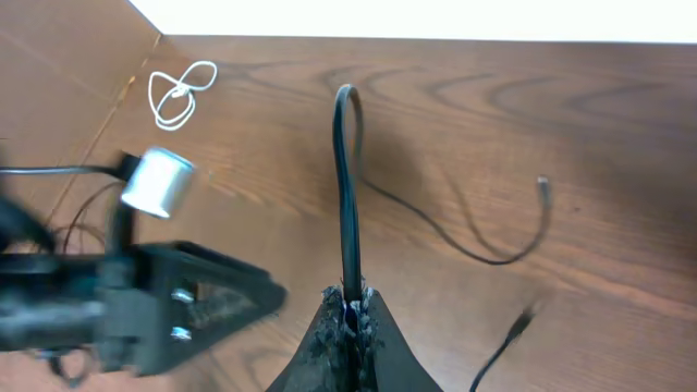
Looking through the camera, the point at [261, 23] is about 71.9 cm away.
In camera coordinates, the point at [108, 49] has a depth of 80.0 cm.
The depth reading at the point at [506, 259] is 42.8 cm.
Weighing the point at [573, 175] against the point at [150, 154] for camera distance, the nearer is the point at [150, 154].
